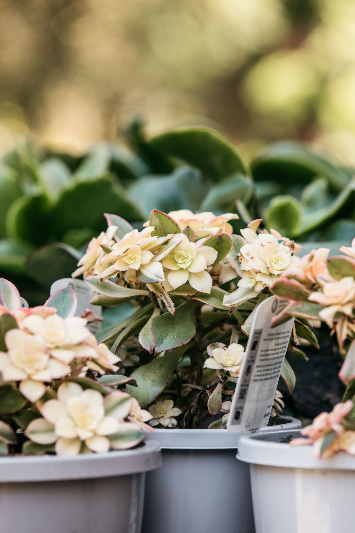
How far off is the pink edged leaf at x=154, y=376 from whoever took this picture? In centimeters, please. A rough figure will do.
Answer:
Around 55 centimeters
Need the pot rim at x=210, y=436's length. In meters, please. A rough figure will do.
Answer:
Around 0.10 meters
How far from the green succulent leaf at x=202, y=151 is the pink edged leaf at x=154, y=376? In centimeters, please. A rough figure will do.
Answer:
Around 36 centimeters
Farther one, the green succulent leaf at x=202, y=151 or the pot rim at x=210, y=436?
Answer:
The green succulent leaf
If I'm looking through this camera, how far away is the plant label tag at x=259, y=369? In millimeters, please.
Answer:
Around 516 millimeters
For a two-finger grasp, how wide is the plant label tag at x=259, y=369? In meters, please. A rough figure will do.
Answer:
Around 0.03 meters
